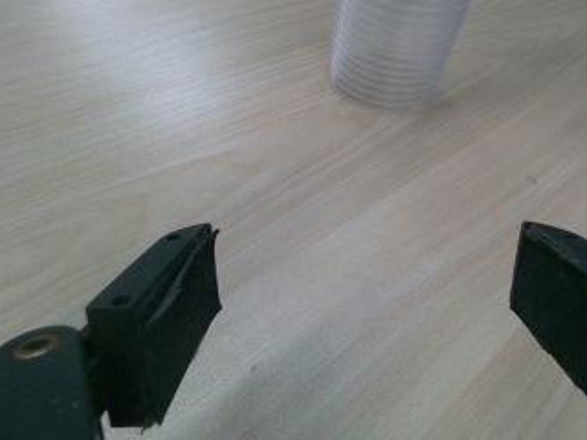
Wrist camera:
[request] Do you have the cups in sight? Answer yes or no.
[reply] Yes
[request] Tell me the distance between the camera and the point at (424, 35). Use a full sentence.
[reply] Looking through the camera, the point at (424, 35) is about 7.9 in away.
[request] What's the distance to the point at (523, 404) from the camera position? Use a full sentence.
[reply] In camera coordinates, the point at (523, 404) has a depth of 5.4 in.
